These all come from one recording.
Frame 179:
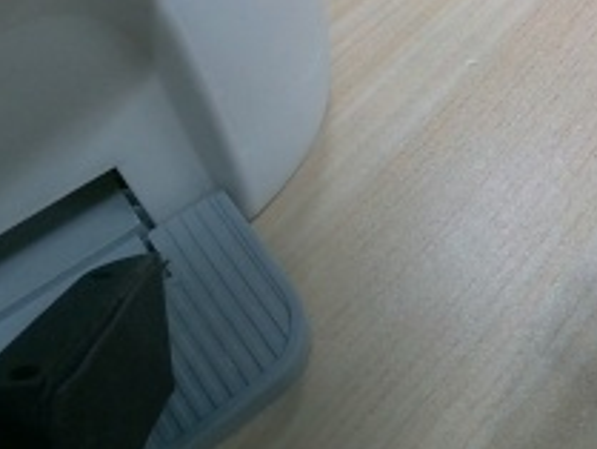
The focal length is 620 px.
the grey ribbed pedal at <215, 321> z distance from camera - 0.112 m
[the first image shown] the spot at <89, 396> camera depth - 0.071 m
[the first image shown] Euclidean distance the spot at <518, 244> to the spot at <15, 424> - 0.094 m
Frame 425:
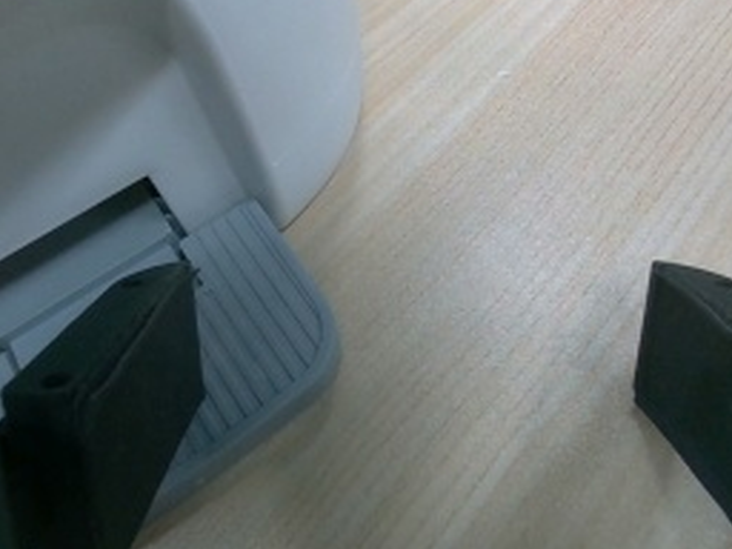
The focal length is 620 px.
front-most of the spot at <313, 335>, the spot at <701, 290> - the spot at <701, 290>
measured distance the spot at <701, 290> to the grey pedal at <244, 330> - 0.073 m
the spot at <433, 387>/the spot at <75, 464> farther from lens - the spot at <433, 387>
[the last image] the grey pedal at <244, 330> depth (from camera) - 0.112 m
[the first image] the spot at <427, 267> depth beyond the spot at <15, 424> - 0.059 m
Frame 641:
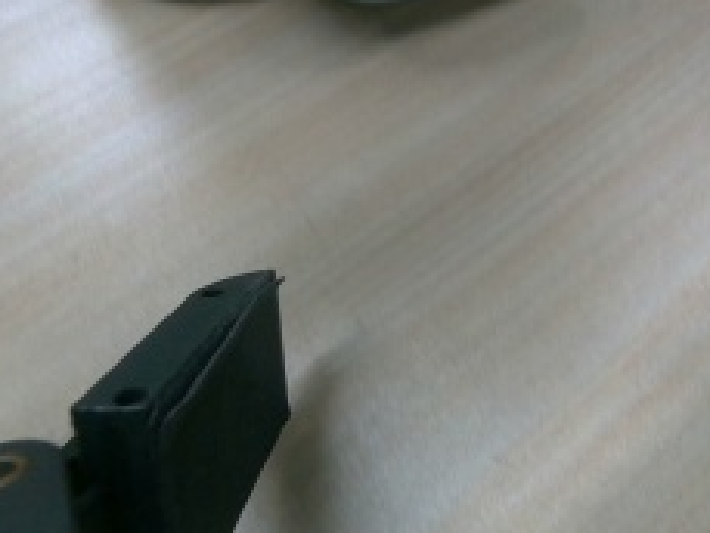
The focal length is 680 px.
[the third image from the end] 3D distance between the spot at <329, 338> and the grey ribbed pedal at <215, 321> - 0.022 m
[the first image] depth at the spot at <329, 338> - 0.118 m
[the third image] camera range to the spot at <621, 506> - 0.095 m
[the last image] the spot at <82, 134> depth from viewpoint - 0.151 m
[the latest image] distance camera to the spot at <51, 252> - 0.137 m
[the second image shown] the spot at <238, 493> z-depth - 0.109 m
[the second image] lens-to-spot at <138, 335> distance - 0.076 m
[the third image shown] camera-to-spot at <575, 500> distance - 0.097 m
